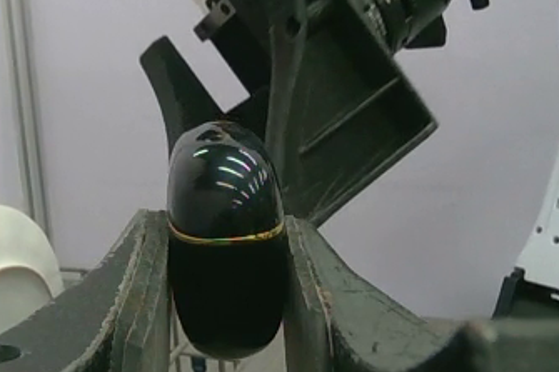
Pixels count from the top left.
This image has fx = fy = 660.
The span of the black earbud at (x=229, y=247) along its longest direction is 4.8 centimeters.
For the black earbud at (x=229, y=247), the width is 2.3 centimeters.
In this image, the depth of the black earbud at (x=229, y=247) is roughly 12.0 centimeters.
